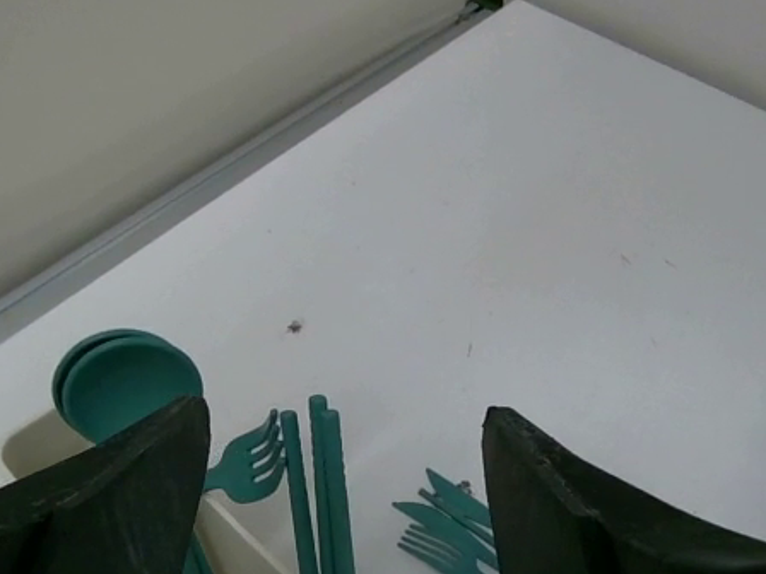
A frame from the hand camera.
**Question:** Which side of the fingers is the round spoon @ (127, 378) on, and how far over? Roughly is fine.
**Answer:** It's 3 inches to the left.

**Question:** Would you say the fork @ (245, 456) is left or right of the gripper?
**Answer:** Looks like left.

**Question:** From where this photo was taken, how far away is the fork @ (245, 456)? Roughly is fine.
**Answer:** It's roughly 9 inches from the lens.

